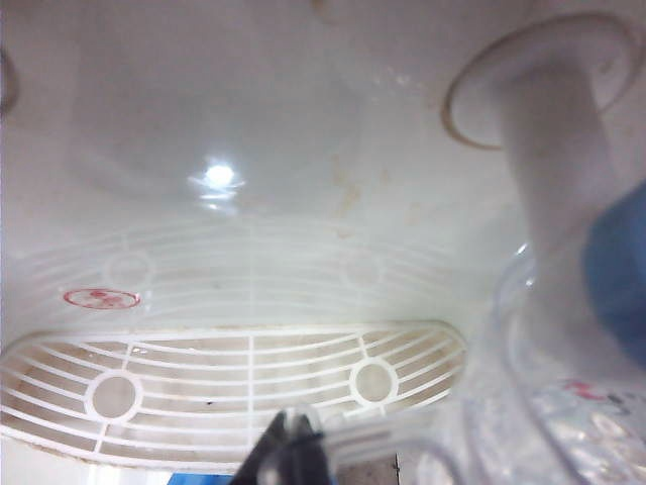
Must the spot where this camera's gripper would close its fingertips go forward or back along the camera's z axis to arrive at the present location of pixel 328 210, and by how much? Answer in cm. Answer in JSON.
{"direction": "forward", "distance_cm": 2.5}

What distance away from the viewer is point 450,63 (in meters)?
0.075

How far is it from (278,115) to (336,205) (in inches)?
1.48

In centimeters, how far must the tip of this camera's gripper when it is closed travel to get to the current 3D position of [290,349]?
13.9

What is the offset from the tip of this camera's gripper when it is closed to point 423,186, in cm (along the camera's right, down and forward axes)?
(3.1, -5.2, 1.6)

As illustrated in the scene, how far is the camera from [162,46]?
6.9cm

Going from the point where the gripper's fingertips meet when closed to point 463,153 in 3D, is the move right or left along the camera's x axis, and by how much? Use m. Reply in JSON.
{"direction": "right", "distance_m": 0.038}

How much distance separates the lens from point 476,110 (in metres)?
0.086

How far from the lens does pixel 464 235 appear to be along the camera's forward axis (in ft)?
0.460

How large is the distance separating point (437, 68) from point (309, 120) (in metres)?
0.025

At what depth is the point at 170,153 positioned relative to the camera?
94mm

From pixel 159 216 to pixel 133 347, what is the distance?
127 millimetres

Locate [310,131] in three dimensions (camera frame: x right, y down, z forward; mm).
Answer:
(-4, -22, 90)

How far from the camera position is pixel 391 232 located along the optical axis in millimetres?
135

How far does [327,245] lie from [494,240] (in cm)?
5.3

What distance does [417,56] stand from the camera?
7.3 centimetres

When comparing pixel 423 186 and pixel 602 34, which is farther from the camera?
pixel 423 186

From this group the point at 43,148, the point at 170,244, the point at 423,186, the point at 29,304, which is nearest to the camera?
the point at 43,148

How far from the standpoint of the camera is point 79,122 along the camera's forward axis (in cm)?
8.4

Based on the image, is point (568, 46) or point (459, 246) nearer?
point (568, 46)

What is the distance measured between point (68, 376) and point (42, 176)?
0.490ft

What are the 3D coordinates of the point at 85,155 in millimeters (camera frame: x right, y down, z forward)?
(-50, -18, 93)

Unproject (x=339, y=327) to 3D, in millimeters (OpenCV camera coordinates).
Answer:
(4, 44, 238)

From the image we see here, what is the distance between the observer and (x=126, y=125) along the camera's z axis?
85 mm

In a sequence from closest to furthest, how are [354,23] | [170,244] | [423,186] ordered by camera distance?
[354,23] → [423,186] → [170,244]

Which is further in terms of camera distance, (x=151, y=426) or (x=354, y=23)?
(x=151, y=426)
